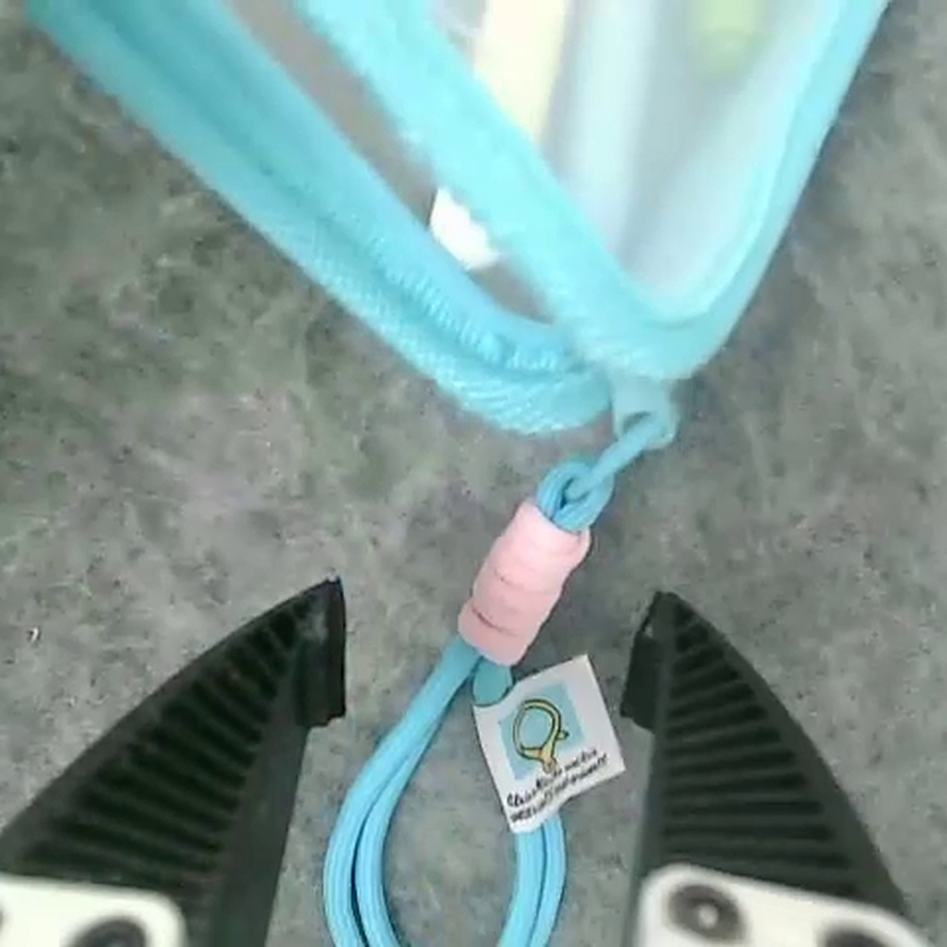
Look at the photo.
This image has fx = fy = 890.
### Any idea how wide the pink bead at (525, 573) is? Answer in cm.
1.5 cm

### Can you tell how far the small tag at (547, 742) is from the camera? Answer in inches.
7.6 in

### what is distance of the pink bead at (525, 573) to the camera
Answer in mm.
163 mm

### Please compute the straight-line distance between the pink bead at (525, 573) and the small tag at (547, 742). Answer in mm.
52 mm

